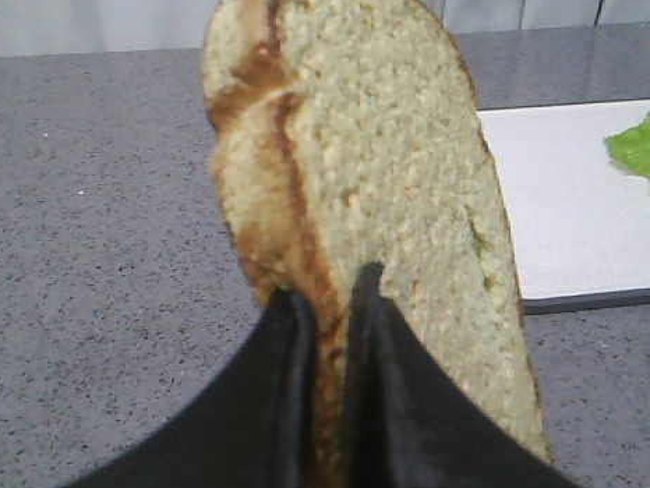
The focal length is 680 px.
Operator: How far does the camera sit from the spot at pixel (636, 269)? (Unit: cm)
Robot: 41.4 cm, roughly.
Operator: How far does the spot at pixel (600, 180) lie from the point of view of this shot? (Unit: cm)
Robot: 49.8 cm or so.
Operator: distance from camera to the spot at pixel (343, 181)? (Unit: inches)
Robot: Maybe 4.9 in.
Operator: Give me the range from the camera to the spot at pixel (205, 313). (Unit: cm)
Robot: Approximately 39.3 cm.
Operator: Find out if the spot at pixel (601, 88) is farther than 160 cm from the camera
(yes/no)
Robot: No.
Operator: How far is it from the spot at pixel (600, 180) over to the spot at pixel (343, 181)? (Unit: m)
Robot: ~0.424 m
